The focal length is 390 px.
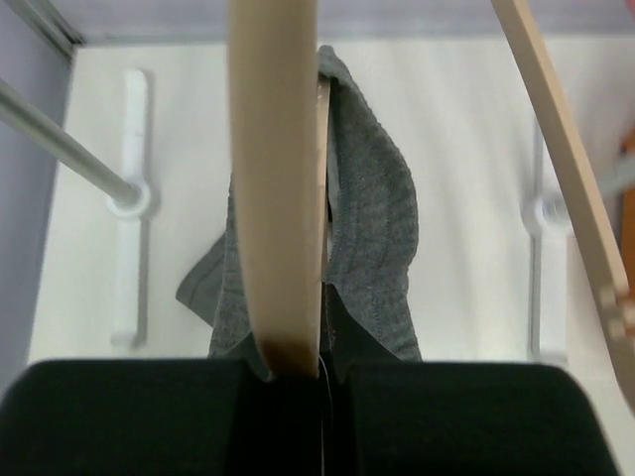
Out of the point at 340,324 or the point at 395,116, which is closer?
the point at 340,324

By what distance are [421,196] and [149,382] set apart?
487 millimetres

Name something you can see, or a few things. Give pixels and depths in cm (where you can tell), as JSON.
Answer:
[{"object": "empty beige hanger", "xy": [561, 149]}, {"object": "beige wooden hanger", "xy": [273, 178]}, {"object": "grey shorts", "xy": [377, 228], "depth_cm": 20.3}]

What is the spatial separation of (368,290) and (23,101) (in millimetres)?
291

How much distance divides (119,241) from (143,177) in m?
0.086

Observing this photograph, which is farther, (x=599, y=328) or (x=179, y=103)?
(x=179, y=103)

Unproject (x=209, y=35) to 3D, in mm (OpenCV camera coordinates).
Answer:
(-158, -299, 555)

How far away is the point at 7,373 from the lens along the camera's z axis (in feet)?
1.475

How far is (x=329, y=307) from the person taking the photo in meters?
0.112

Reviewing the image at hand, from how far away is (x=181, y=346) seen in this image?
1.501 feet

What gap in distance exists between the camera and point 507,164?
0.501m

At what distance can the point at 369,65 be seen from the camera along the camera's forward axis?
0.539 meters

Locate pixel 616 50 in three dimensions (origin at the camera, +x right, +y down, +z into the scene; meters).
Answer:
(0.412, -0.265, 0.530)

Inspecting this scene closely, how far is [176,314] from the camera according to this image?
0.466 metres

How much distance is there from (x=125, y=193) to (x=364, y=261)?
14.20 inches

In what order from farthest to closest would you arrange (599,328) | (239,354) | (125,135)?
(125,135) → (599,328) → (239,354)

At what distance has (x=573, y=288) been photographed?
46.2 cm

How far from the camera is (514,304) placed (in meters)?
0.459
